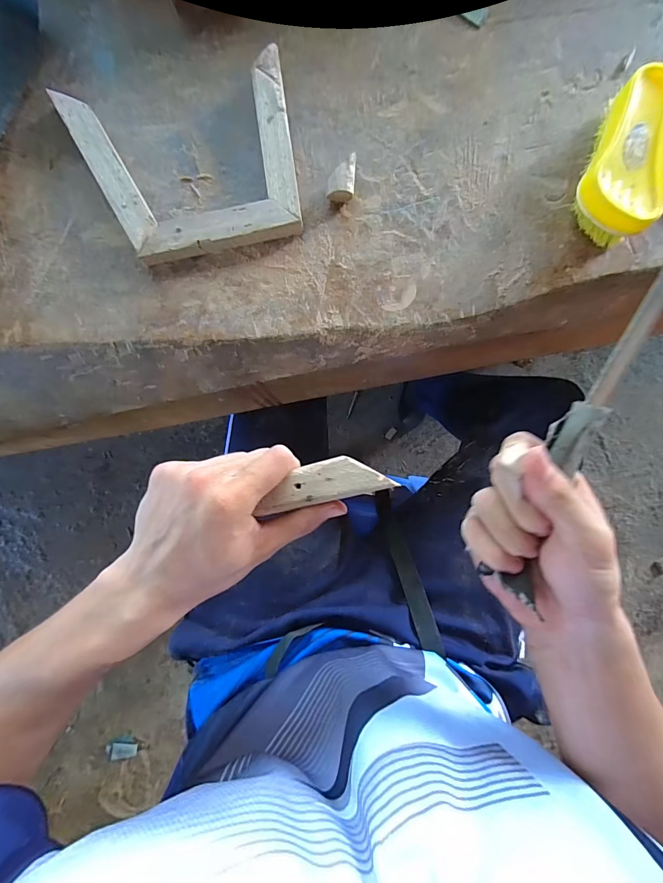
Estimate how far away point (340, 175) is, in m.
0.317
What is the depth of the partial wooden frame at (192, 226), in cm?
32.7
